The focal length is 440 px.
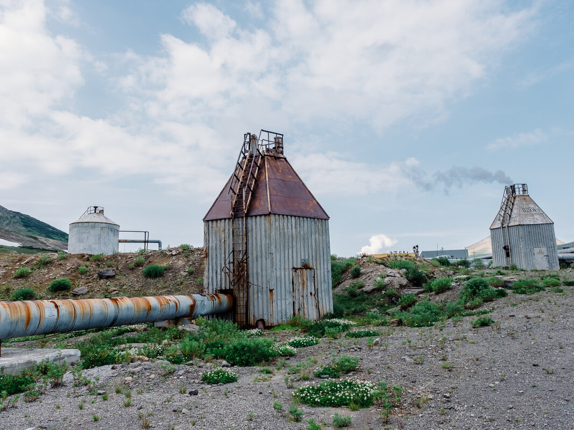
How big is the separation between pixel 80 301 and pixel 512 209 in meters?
36.6

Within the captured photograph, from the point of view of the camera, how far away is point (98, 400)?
25.7 feet

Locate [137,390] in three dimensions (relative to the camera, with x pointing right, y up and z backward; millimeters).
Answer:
(-2789, -3291, -8318)

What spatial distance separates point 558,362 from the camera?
922 centimetres

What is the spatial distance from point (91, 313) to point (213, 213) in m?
8.27

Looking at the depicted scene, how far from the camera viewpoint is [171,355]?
10888 millimetres

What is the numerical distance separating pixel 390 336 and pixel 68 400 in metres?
9.30

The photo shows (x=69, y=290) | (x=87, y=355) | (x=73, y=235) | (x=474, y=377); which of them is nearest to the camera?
(x=474, y=377)

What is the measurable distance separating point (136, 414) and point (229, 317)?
11.7m

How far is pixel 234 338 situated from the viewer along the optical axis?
13.0 metres

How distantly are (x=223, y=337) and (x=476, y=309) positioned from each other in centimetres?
1019

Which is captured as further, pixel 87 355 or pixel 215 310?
pixel 215 310

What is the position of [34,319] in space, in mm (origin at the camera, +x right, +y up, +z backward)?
(-6288, -2611, -11105)

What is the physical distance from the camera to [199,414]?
7.09 metres

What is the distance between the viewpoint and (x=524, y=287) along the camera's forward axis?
1982 centimetres

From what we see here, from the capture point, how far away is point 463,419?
658cm

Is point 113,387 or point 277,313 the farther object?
point 277,313

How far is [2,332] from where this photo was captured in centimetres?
1044

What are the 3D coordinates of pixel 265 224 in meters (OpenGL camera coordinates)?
(-0.89, -0.41, -18.29)

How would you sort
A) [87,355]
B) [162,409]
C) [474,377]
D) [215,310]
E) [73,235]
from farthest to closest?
[73,235], [215,310], [87,355], [474,377], [162,409]

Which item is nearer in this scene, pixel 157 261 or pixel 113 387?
pixel 113 387

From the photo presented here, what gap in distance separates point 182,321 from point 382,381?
9.91 m

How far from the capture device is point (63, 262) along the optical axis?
30308 millimetres
